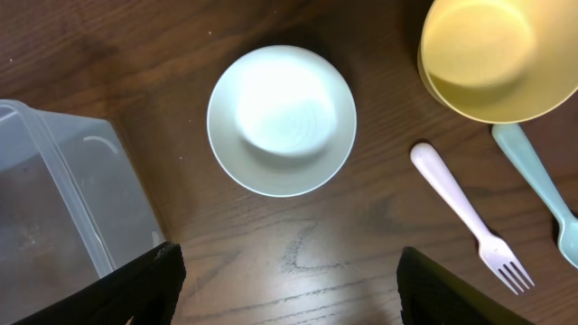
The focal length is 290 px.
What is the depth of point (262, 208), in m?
0.29
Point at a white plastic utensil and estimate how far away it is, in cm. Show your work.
Position in the image: (497, 254)
Edge pixels: (414, 147), (523, 290)
Size in pixels = sqrt((523 - 414)**2 + (290 - 147)**2) = 180 px
Physical size ~ 17.0 cm
Distance from the camera = focal length * physical size / size in pixels = 290 * 17.0 / 180 = 27.4 cm
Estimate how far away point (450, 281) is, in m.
0.07
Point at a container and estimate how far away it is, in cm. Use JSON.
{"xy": [79, 226], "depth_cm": 20.2}
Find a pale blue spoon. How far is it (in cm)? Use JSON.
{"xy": [508, 134], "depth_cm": 25.3}
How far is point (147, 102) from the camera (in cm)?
29.3
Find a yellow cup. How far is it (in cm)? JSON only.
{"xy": [498, 53], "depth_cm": 25.1}
